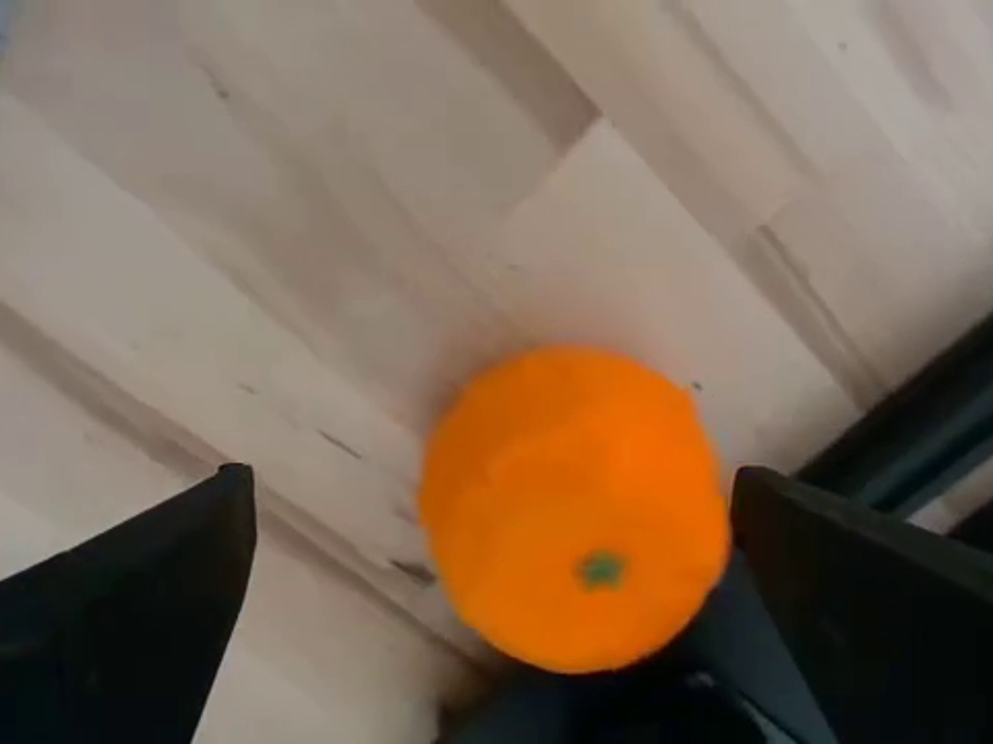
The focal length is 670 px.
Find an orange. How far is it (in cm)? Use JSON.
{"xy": [574, 507], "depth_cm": 13.9}
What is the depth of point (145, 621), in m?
0.07
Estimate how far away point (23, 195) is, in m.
0.16
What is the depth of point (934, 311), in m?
0.18
